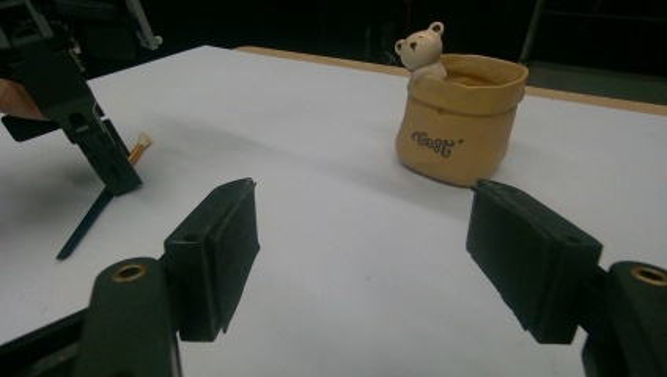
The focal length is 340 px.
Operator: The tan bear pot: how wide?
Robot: 73 mm
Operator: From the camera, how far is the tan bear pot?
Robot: 232 mm
